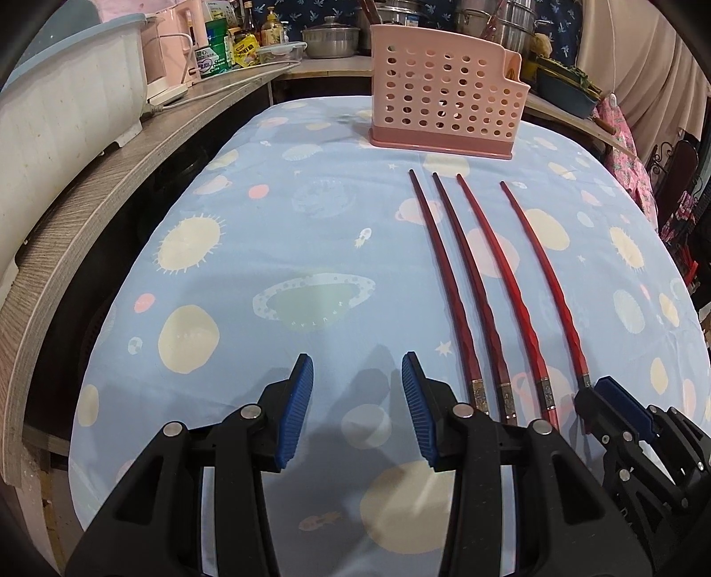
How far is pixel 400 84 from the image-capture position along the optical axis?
0.732ft

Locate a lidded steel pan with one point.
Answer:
[331, 38]

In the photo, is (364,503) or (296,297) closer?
(364,503)

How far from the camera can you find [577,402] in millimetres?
116

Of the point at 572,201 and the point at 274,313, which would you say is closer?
the point at 274,313

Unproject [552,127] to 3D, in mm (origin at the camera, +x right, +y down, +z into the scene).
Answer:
(590, -482, 555)

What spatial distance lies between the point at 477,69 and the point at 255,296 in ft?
0.99

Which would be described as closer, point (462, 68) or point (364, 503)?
point (364, 503)

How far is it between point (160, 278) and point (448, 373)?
0.21m

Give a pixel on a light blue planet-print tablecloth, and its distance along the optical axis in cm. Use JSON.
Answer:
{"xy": [276, 248], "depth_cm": 18.8}

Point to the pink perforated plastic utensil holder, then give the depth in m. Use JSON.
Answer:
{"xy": [445, 99], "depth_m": 0.229}

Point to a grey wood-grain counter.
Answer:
(110, 177)

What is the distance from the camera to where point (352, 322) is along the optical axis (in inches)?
6.11

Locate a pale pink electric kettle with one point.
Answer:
[171,49]

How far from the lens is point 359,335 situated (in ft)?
0.49

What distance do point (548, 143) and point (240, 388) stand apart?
552 millimetres

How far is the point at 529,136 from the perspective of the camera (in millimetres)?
351

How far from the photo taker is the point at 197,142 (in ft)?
1.33

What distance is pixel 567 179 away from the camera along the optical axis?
266 millimetres

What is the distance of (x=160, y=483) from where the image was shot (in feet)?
0.14

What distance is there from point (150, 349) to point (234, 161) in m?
0.23

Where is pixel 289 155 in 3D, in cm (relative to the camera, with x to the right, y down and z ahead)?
(-7.4, -14.6, 27.0)
